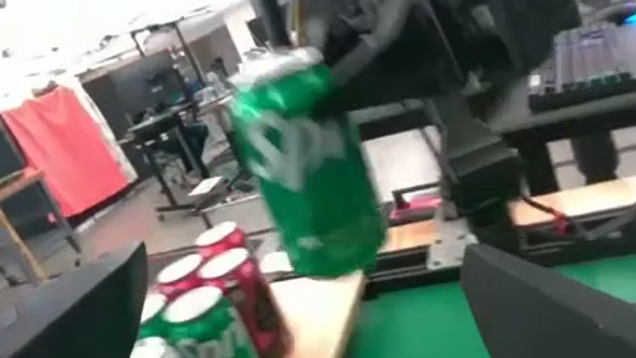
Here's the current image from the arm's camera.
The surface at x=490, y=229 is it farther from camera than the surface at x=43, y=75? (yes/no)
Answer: No
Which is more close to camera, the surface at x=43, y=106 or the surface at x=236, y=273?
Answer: surface at x=236, y=273
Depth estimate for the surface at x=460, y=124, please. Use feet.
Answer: 1.9
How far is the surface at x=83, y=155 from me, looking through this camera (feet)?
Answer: 16.9
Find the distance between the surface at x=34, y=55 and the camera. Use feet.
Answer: 15.9
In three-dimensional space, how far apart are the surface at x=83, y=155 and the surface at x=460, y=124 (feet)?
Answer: 17.7
